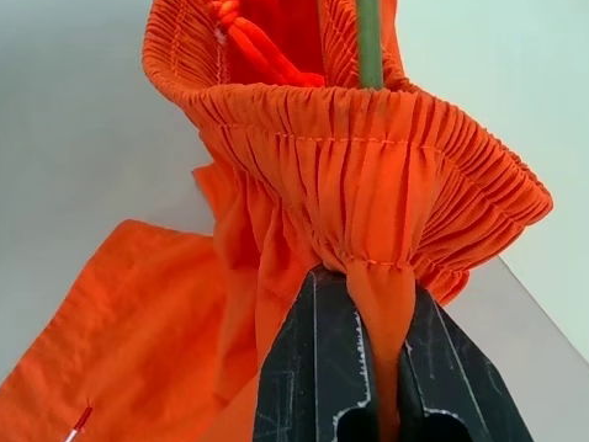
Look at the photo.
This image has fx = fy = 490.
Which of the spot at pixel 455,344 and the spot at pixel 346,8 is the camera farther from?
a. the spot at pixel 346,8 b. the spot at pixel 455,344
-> a
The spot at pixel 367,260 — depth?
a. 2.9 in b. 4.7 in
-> a
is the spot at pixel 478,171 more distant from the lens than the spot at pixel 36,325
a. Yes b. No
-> b
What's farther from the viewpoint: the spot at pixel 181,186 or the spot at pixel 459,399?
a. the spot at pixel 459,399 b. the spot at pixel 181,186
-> b
